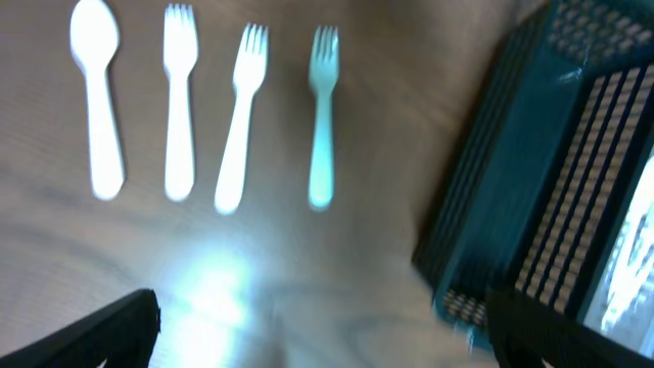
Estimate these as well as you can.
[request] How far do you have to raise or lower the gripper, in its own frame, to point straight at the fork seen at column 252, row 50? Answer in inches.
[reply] Up 1.9 in.
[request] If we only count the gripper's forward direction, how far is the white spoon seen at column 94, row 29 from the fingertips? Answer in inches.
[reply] 9.3 in.
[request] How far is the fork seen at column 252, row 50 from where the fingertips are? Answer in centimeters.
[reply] 26.7 cm.
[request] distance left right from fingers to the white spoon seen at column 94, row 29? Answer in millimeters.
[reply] Left 198 mm.
